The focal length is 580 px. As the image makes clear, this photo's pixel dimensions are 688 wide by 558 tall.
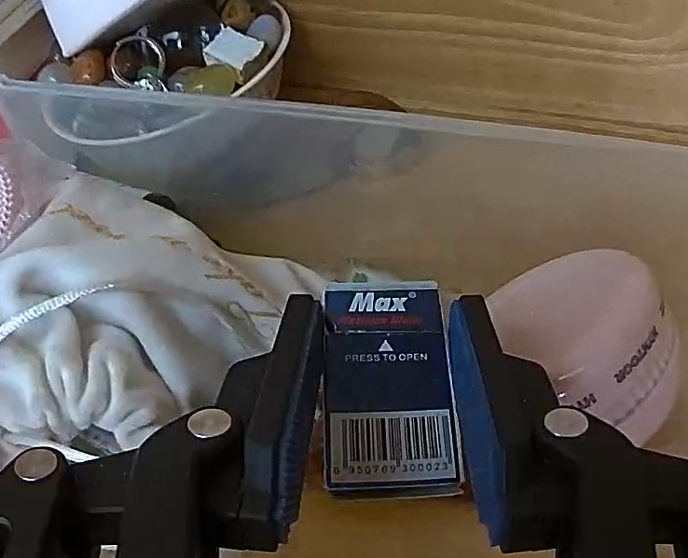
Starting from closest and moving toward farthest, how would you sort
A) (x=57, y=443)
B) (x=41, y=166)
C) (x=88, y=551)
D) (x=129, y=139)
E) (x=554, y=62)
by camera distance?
(x=88, y=551) < (x=57, y=443) < (x=41, y=166) < (x=129, y=139) < (x=554, y=62)

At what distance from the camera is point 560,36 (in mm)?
210

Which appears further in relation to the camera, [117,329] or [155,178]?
[155,178]

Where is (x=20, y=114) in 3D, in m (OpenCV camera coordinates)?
(-0.127, -0.058, 0.192)

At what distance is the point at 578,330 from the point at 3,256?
128mm

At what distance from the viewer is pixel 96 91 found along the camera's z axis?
0.555ft

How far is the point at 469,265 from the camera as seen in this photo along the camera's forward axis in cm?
18.1

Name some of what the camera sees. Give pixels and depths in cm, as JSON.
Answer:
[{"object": "blue Max staple box", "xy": [388, 393], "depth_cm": 11.5}, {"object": "bead bowl", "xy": [195, 58], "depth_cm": 20.0}, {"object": "pink round case", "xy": [596, 347], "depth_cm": 11.1}, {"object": "white cloth pouch", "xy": [111, 319], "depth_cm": 11.6}]

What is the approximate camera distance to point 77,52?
7.86 inches

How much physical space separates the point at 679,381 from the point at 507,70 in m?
0.163

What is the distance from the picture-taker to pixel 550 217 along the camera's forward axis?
0.152 metres

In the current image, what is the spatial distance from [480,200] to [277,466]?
101 mm

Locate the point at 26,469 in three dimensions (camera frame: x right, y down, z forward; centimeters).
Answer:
(-4.5, 2.9, 7.1)

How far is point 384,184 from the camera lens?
0.162 m

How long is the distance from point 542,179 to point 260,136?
80mm

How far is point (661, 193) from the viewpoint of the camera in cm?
13.2

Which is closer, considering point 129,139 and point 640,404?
point 640,404

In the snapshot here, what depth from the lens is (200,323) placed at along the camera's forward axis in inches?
4.97
